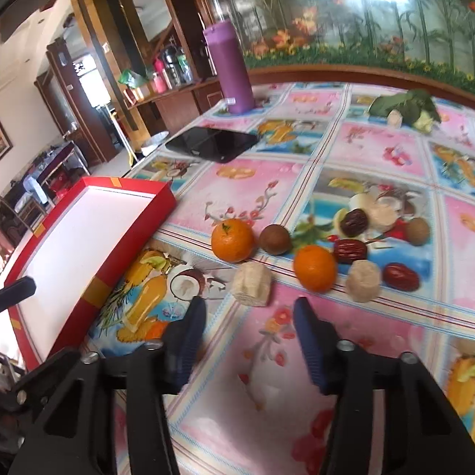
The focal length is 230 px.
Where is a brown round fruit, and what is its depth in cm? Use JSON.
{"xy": [274, 239], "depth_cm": 16.4}
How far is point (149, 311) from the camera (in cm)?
17.0
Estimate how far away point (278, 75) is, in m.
0.994
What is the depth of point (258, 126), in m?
0.354
